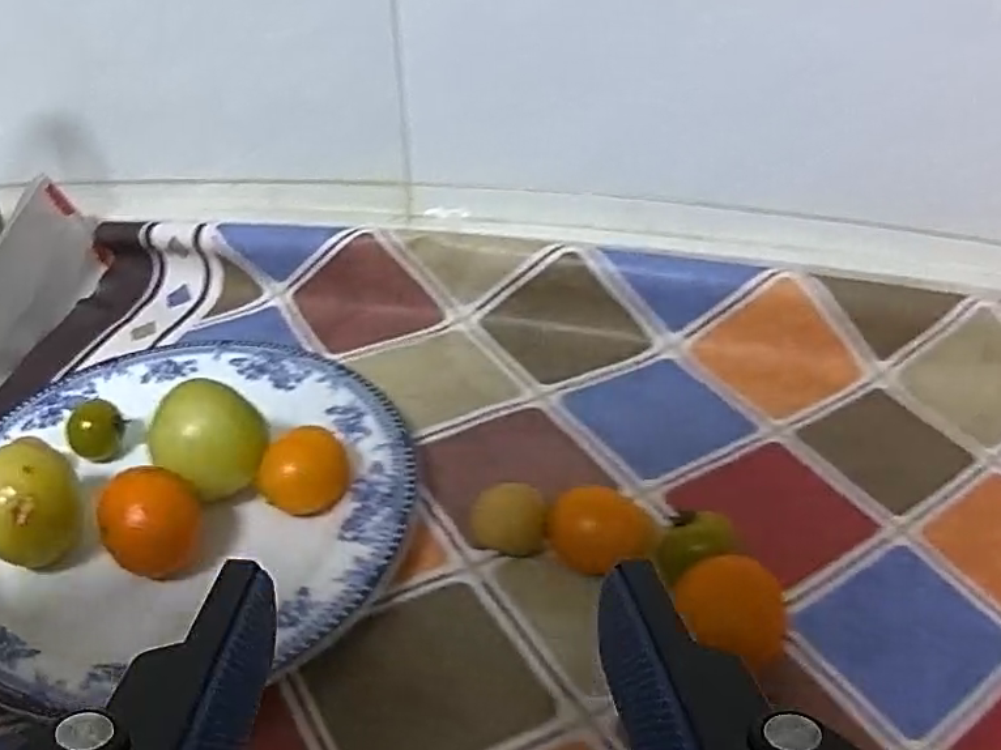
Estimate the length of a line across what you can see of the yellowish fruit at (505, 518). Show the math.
True span ≈ 2.9 cm
Edge pixels: (469, 516), (547, 522)
Span in the image = √((547 − 469)² + (522 − 516)²) = 78 px
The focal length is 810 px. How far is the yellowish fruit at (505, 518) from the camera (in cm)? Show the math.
Distance from the camera = focal length × true span / span in the image = 810 × 2.9 / 78 = 30.1 cm
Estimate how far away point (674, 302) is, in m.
0.391
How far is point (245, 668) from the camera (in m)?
0.100
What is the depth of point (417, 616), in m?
0.274
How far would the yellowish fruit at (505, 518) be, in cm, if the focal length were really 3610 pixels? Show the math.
Distance from the camera = focal length × true span / span in the image = 3610 × 2.9 / 78 = 134.2 cm
